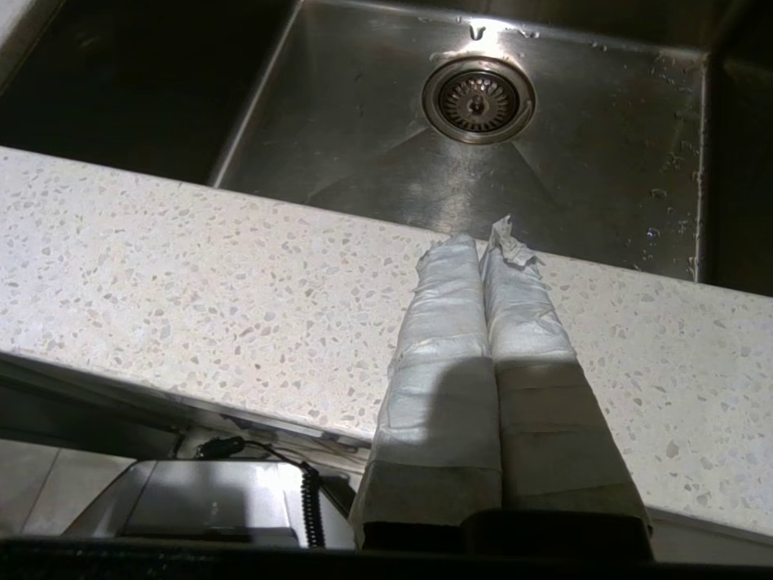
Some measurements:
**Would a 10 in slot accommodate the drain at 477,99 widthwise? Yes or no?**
yes

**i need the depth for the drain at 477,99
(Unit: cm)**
~54.5 cm

